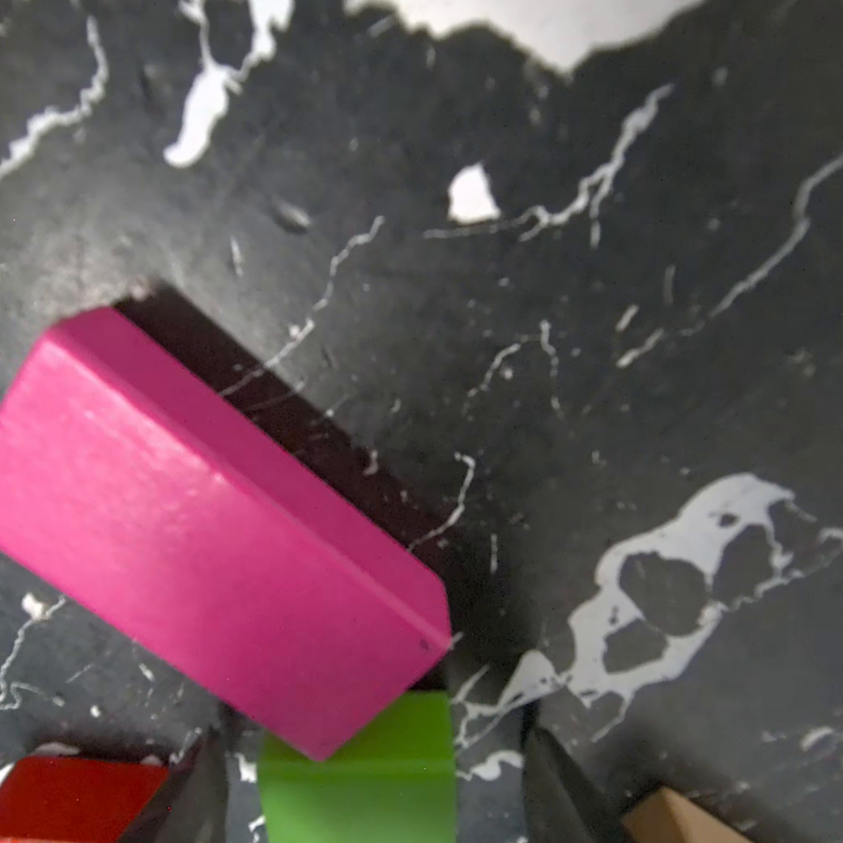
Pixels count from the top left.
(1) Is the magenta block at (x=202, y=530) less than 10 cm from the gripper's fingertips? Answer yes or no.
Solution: Yes
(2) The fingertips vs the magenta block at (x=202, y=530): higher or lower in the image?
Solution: Lower
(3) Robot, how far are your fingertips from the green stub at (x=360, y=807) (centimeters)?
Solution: 1.2
